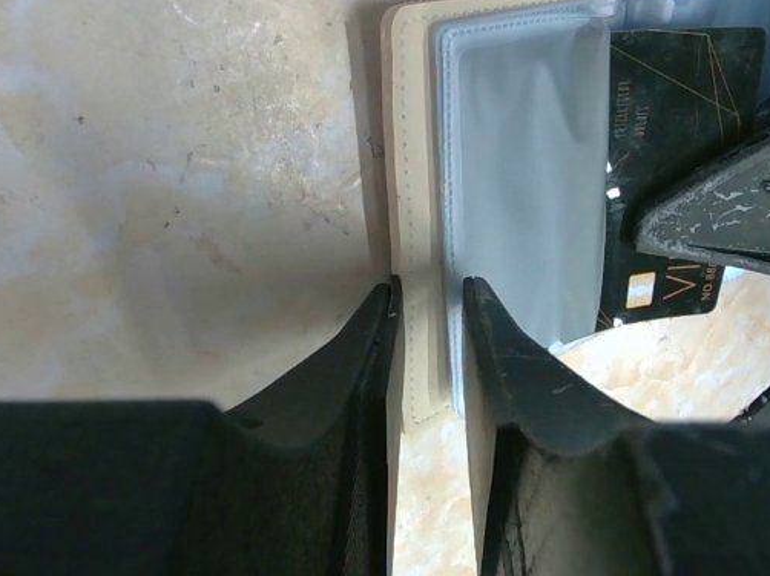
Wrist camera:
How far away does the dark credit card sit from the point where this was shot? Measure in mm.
172 mm
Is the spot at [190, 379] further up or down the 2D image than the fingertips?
down
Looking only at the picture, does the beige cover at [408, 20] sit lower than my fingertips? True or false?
false
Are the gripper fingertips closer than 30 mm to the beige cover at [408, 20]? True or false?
false
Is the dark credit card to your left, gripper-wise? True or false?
false
